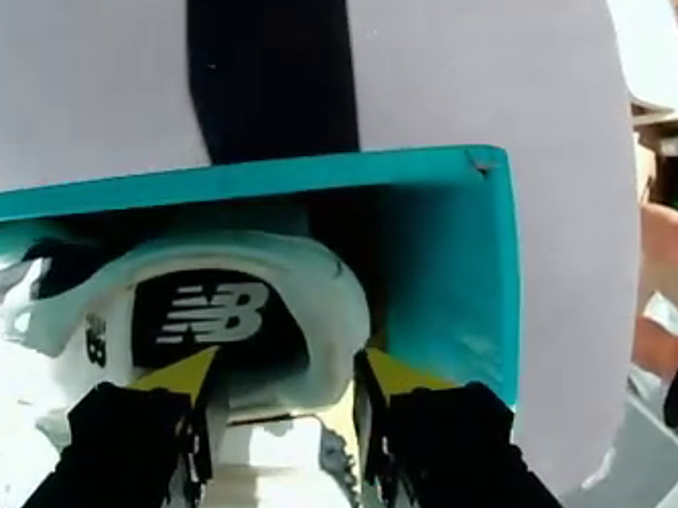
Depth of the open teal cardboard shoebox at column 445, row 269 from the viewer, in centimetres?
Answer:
Around 16.5 centimetres.
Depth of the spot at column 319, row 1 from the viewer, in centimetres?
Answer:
Around 23.0 centimetres.
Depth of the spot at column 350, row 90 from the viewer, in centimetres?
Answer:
Around 24.3 centimetres.
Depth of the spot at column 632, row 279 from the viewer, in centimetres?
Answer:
Around 31.2 centimetres.
